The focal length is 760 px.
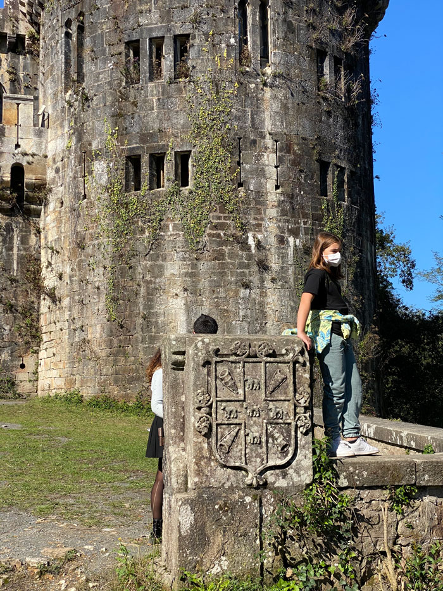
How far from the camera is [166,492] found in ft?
17.6

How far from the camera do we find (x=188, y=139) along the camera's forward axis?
739 inches

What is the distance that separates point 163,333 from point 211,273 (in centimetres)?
184

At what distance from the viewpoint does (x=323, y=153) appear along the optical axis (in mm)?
19906

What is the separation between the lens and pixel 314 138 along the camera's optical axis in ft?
64.5

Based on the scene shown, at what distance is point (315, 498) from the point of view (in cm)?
509

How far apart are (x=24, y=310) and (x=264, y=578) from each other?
682 inches

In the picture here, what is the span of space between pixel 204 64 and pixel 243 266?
513cm

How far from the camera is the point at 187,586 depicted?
4824 millimetres

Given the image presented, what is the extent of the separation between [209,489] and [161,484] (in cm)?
120

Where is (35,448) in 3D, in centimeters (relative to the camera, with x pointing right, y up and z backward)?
(-291, -238, -1184)

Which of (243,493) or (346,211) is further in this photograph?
(346,211)

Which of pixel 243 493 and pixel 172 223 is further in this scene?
pixel 172 223

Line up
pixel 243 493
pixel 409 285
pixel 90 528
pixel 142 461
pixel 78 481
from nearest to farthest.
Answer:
pixel 243 493
pixel 90 528
pixel 78 481
pixel 142 461
pixel 409 285

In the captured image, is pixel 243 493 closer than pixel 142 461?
Yes

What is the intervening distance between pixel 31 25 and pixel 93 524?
19.2m

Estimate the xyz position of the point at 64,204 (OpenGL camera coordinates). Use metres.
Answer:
(-4.22, 2.43, -20.31)

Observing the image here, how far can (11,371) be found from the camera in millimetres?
21109

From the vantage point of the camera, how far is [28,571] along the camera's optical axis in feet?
18.2

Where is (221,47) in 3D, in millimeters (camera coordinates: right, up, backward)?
(-8, 6200, -18938)

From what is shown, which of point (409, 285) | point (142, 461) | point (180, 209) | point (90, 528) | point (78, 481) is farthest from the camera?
point (409, 285)

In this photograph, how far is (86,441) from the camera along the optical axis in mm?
12953

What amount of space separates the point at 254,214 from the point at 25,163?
6.94 m
